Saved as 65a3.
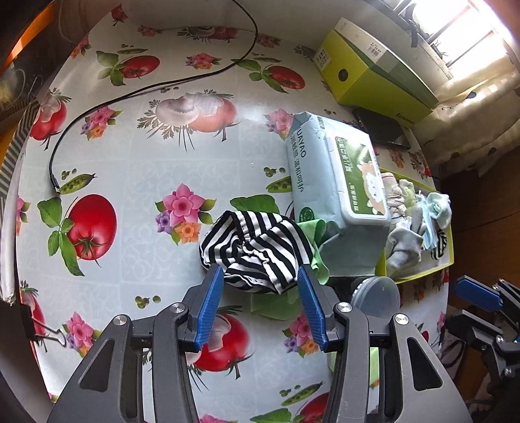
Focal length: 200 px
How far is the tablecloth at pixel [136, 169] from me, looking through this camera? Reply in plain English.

The tablecloth at pixel [136, 169] is at a depth of 176mm.

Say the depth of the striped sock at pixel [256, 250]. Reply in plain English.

In camera coordinates, the striped sock at pixel [256, 250] has a depth of 166mm.

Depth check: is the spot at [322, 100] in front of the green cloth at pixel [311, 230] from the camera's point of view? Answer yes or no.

no

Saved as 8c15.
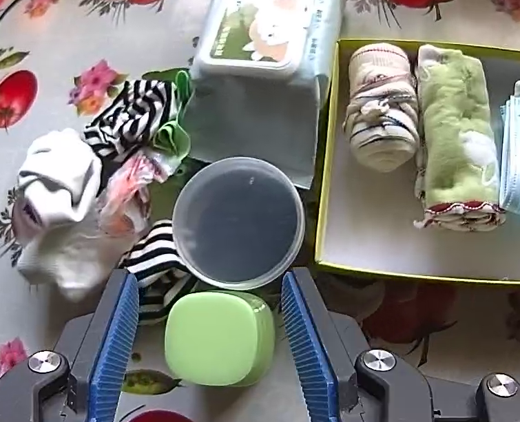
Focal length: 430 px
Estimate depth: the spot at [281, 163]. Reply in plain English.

From the look of it, the spot at [281, 163] is 259mm from the camera.

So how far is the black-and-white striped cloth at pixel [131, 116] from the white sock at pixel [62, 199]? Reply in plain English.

Between the black-and-white striped cloth at pixel [131, 116] and the white sock at pixel [62, 199], the distance is 82mm.

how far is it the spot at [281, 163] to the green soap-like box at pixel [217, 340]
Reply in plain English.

From the spot at [281, 163] to the green soap-like box at pixel [217, 340] it is 113mm.

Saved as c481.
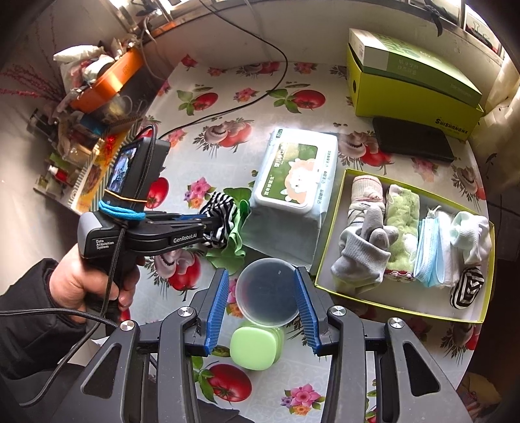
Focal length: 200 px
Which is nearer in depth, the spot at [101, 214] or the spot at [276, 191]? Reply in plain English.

Looking at the spot at [101, 214] and the spot at [276, 191], what sits nearer the lens is the spot at [101, 214].

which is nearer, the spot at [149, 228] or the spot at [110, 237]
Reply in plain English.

Between the spot at [149, 228] and the spot at [110, 237], the lens is nearest to the spot at [110, 237].

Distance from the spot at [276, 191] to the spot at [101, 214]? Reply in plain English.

From the spot at [101, 214] to the spot at [276, 191] it is 178mm.

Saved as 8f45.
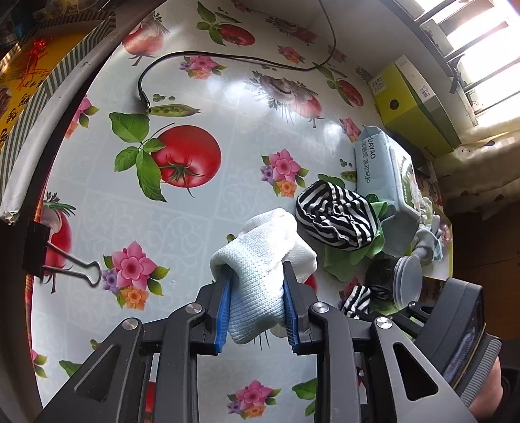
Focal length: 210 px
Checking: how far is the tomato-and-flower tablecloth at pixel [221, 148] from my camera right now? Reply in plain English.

The distance from the camera to the tomato-and-flower tablecloth at pixel [221, 148] is 206mm.

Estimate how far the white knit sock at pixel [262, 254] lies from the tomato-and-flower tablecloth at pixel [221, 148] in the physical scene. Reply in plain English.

The estimated distance from the white knit sock at pixel [262, 254] to the tomato-and-flower tablecloth at pixel [221, 148] is 141mm.

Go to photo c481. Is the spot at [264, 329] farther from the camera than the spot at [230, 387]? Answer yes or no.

no

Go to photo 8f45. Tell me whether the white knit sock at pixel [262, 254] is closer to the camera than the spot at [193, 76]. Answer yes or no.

yes

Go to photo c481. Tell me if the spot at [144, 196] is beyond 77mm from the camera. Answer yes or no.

yes

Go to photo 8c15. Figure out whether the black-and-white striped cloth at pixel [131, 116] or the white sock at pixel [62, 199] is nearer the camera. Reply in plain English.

Between the white sock at pixel [62, 199] and the black-and-white striped cloth at pixel [131, 116], the lens is nearest to the white sock.

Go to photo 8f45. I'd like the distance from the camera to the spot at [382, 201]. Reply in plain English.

The distance from the camera to the spot at [382, 201] is 227mm.

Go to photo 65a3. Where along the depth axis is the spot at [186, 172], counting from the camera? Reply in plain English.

The distance from the camera to the spot at [186, 172] is 191mm.

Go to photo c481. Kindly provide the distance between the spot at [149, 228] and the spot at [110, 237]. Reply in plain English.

Measured in 3D, the distance from the spot at [149, 228] to the spot at [110, 237] is 38mm.

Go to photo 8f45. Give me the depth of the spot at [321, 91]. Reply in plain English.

From where the picture was taken, the spot at [321, 91] is about 302mm away.

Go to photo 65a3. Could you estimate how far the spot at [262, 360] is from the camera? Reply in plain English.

From the lens, the spot at [262, 360] is about 167mm away.

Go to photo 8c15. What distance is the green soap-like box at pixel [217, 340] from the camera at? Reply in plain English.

From where the picture was taken, the green soap-like box at pixel [217, 340] is about 204mm away.

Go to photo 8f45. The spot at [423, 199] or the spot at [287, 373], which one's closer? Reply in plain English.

Looking at the spot at [287, 373] and the spot at [423, 199], what sits nearer the lens is the spot at [287, 373].

